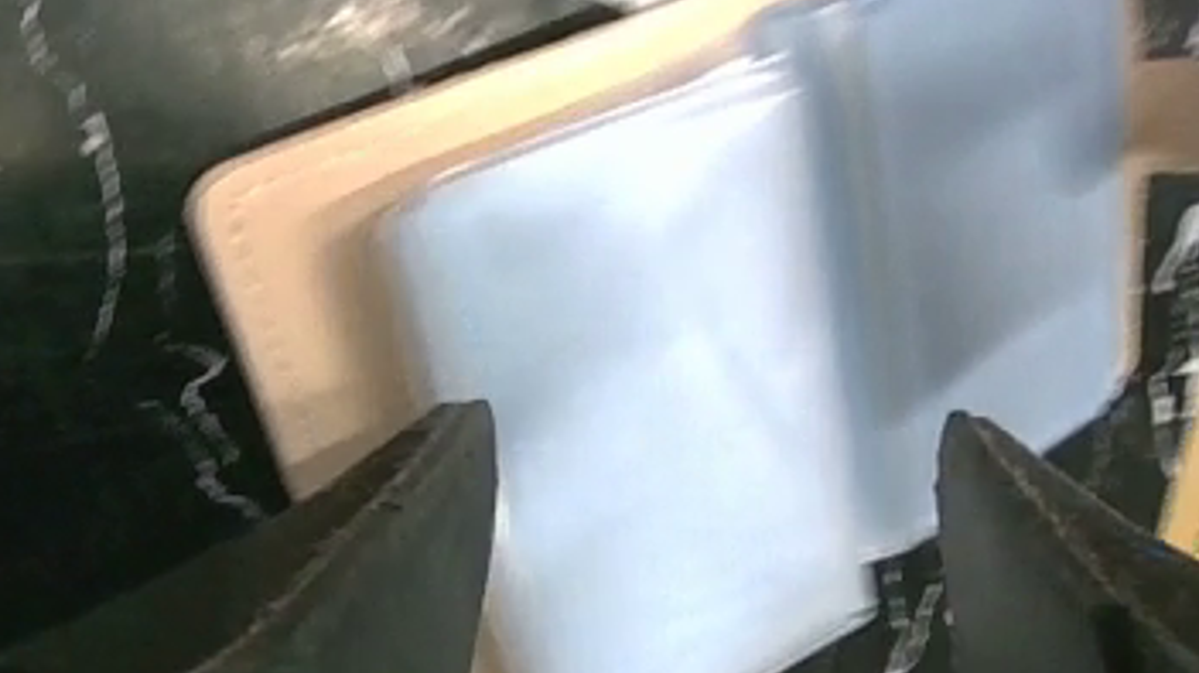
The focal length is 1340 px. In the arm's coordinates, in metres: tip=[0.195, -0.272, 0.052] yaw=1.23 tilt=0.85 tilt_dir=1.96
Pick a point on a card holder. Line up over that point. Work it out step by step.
Card holder: at (613, 281)
Going straight down, the gripper lands at: (569, 362)
Error right in the picture: about 0.007 m
Error up in the picture: about 0.010 m
Picture right, in the arm's axes = (cos(yaw), sin(yaw)) = (cos(1.23), sin(1.23)) = (0.334, 0.942)
Picture up, in the arm's axes = (-sin(yaw), cos(yaw)) = (-0.942, 0.334)
Move = error right * picture right + error up * picture up = 0.007 * (0.334, 0.942) + 0.010 * (-0.942, 0.334) = (-0.007, 0.010) m
New position = tip + move = (0.195, -0.272) + (-0.007, 0.010) = (0.188, -0.262) m
Distance to move = sqrt((-0.007)^2 + 0.010^2) = 0.012 m
Already lined up (within 0.02 m)? 0.012 < 0.02, so yes
